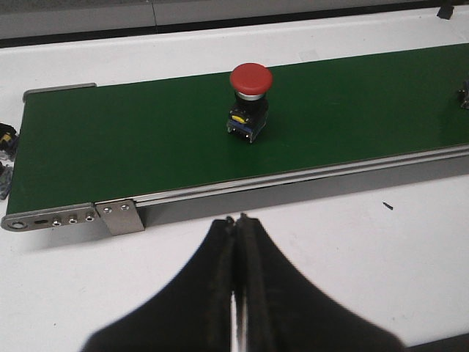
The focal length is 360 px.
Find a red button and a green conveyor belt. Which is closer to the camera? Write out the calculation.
Red button: at (250, 78), depth ≈ 32.4 cm
Green conveyor belt: at (122, 141), depth ≈ 37.1 cm
Depths: 32.4 < 37.1
Closer: red button
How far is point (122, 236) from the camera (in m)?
0.389
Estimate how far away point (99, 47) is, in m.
0.551
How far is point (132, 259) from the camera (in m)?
0.376
